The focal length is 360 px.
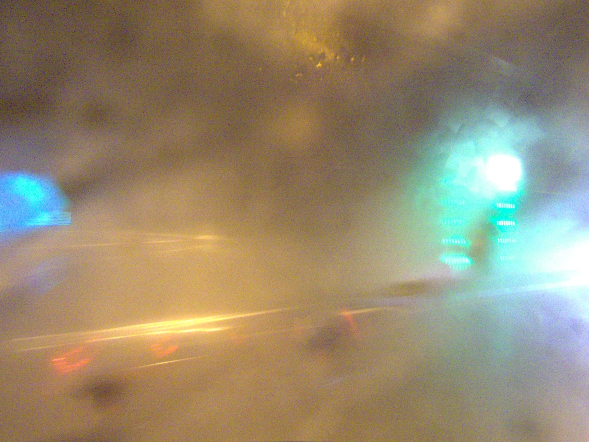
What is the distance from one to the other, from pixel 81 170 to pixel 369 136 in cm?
564

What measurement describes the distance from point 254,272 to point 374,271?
21.8ft

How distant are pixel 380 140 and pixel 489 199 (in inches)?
178

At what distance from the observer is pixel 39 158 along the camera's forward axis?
204 inches

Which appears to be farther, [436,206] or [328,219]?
[436,206]

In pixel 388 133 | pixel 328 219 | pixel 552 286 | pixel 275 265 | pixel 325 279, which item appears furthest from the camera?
pixel 552 286

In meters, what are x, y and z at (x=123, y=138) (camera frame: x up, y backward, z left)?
(1.23, -5.67, 2.66)

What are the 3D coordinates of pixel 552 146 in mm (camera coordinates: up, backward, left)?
(2296, -11683, -8307)

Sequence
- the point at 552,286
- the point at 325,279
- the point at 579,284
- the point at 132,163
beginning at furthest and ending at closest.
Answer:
the point at 579,284 → the point at 552,286 → the point at 132,163 → the point at 325,279

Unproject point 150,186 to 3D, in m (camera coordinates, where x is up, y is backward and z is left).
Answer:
(0.54, -5.91, 2.34)

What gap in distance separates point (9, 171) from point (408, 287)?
7493mm

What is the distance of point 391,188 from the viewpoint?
857 cm

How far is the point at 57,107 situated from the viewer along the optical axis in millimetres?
5203

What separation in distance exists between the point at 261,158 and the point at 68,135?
10.1 feet

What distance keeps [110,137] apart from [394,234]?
619cm

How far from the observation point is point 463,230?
34.3 ft

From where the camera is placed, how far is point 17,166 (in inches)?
199

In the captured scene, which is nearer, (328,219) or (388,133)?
(328,219)

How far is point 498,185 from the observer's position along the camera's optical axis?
34.3ft

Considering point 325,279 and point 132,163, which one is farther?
point 132,163

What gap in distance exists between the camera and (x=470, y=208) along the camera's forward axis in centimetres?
1040

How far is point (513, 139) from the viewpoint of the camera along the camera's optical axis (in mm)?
10503

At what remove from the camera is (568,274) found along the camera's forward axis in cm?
1024
